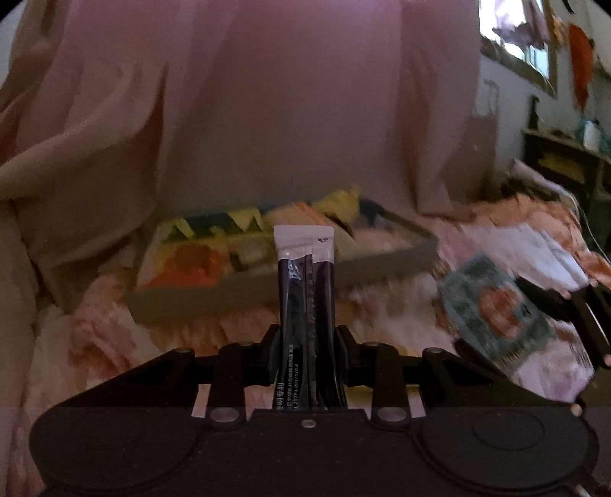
[INFO] the long dark stick pack camera distance (centimetres): 15
[INFO] pixel of the pink curtain: [286, 96]
[INFO] pixel of the flowery bed cover: [114, 337]
[INFO] the flat box near [385, 255] or the point at [223, 290] farther away: flat box near [385, 255]
